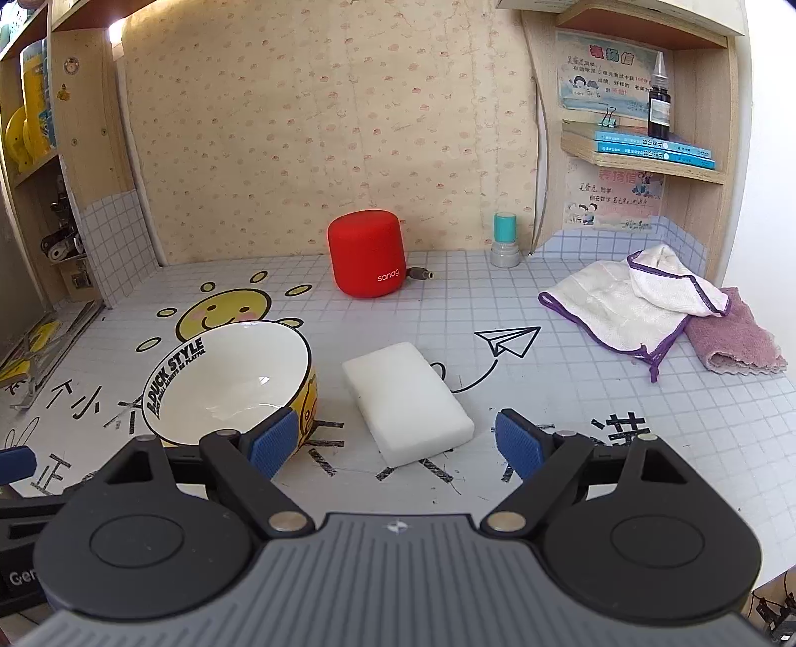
Would the red cylindrical speaker need a longer hook than the white sponge block at (413, 414) to pull it in to the camera?
[A] no [B] yes
Answer: B
Cutting a taut straight cable from the camera to each object, which object, the red cylindrical speaker or the white sponge block at (413, 414), gets the longer cable?
[A] the white sponge block [B] the red cylindrical speaker
Answer: B
In pixel coordinates where y counts downward from the top row, which of the red cylindrical speaker or the white sponge block at (413, 414) has the smaller y value?
[A] the white sponge block [B] the red cylindrical speaker
Answer: B
